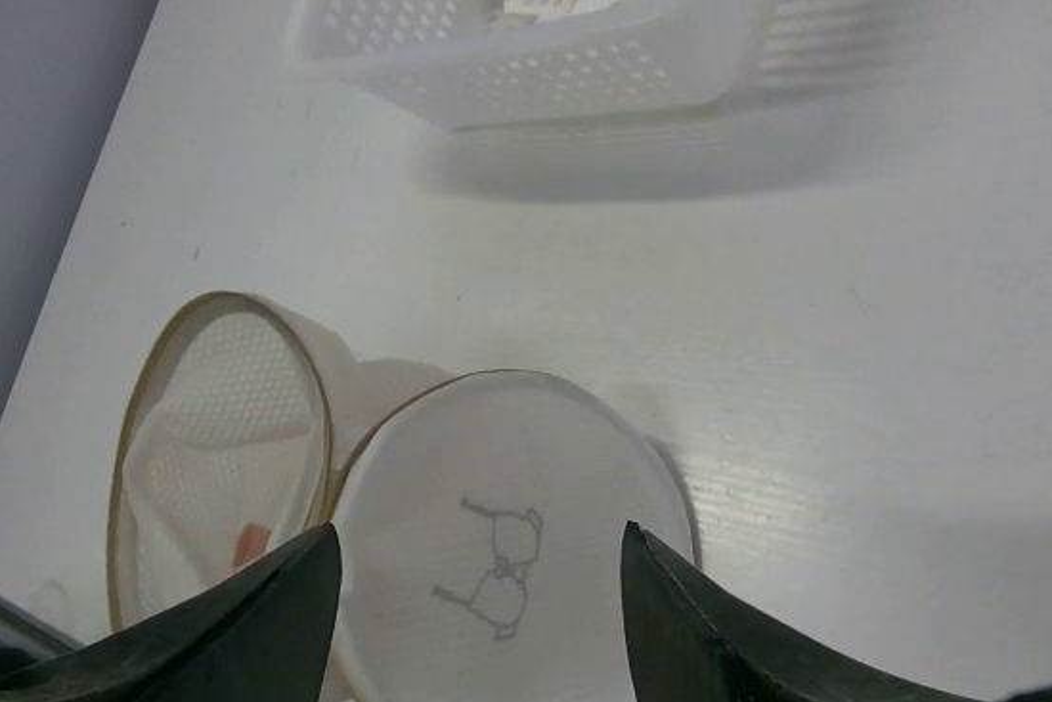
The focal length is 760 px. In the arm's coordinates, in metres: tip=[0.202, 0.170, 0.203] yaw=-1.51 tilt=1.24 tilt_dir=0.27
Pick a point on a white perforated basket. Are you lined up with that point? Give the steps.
White perforated basket: pixel (435, 56)
Spot straight below the gripper: (746, 622)
Error right in the picture ≈ -0.090 m
Error up in the picture ≈ 0.250 m
Picture right, in the arm's axes = (cos(yaw), sin(yaw)) = (cos(-1.51), sin(-1.51)) = (0.061, -0.998)
Picture up, in the arm's axes = (-sin(yaw), cos(yaw)) = (0.998, 0.061)
Move = error right × picture right + error up × picture up = -0.090 × (0.061, -0.998) + 0.250 × (0.998, 0.061) = (0.244, 0.105) m
Target = tip + move = (0.202, 0.170) + (0.244, 0.105) = (0.446, 0.275) m
Distance to move = √(0.244² + 0.105²) = 0.266 m
Lined up (within 0.02 m)? 0.266 ≥ 0.02, so no
